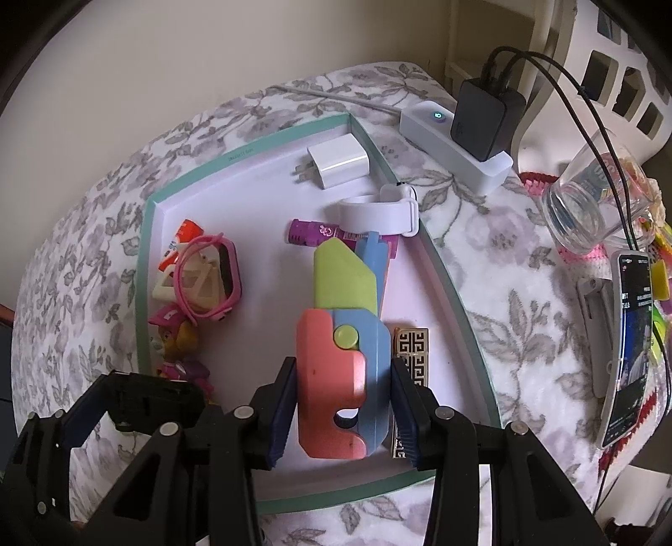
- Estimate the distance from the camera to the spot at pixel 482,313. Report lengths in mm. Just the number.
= 165
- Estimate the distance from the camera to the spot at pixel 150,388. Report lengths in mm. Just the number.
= 101
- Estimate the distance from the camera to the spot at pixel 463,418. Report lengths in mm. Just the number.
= 72
